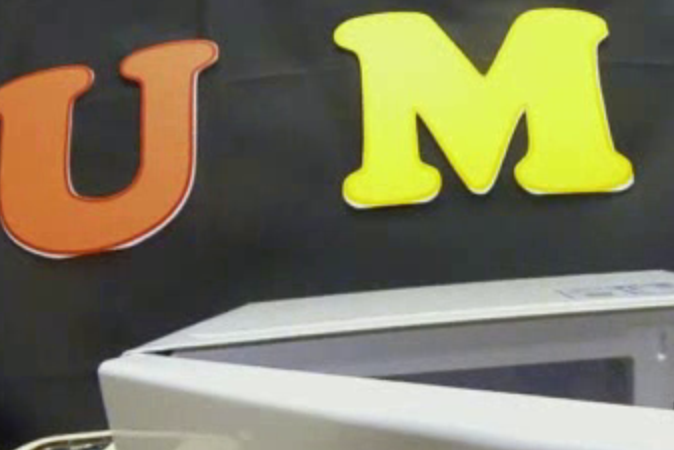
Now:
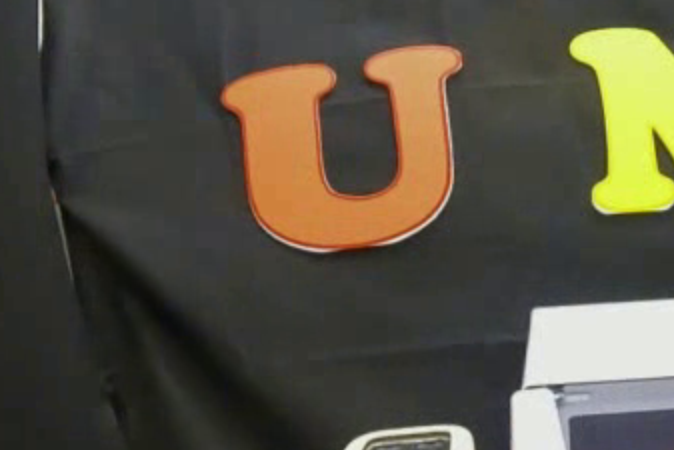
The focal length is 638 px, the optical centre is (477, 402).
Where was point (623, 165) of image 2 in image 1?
[380, 153]
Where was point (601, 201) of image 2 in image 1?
[353, 193]
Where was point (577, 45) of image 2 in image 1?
[342, 31]
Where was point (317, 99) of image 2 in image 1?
[72, 99]
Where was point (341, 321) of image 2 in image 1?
[74, 330]
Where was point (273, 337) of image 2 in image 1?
[11, 348]
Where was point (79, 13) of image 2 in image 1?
out of view
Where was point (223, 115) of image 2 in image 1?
out of view
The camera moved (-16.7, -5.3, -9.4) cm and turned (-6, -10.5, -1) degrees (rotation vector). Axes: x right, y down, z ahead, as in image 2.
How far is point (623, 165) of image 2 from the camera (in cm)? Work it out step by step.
In image 1: (380, 153)
Lens distortion: too large to triangulate
Depth ≈ 74.0 cm
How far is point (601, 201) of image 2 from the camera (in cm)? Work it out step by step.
In image 1: (353, 193)
Lens distortion: too large to triangulate
Depth ≈ 75.4 cm
